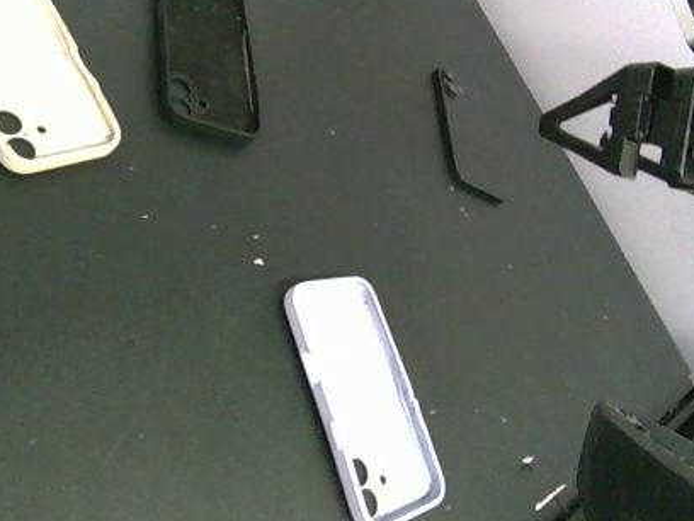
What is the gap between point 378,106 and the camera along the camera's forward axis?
58.8cm

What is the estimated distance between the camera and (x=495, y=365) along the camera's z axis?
54.1 centimetres

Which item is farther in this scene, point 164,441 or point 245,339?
point 245,339

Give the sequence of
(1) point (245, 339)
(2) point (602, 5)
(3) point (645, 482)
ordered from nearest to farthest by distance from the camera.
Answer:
1. (3) point (645, 482)
2. (1) point (245, 339)
3. (2) point (602, 5)

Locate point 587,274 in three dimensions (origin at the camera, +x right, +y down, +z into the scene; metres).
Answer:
(0.239, 0.013, 0.702)

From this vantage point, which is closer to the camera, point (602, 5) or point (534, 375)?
point (534, 375)

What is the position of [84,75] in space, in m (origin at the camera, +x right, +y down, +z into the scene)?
(-0.157, -0.111, 0.381)

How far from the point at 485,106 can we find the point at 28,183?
51.1cm

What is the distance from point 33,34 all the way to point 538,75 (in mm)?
667

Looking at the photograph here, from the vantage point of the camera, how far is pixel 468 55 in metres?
0.747

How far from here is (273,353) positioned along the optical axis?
1.320ft

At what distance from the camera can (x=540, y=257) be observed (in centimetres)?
65.5

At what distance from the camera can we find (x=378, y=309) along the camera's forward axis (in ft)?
1.522

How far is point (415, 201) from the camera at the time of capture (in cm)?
56.2

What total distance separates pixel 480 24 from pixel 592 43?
0.138 m

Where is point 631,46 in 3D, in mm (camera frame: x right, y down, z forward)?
(328, -247, 795)

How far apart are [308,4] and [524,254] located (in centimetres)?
30.2

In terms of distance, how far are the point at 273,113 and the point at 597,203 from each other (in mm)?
510

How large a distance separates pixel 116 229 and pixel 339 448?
180 mm

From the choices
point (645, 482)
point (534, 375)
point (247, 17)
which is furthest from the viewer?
point (534, 375)

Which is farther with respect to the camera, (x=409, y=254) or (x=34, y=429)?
(x=409, y=254)

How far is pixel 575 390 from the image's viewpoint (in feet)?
1.962

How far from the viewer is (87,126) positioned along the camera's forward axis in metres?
0.373
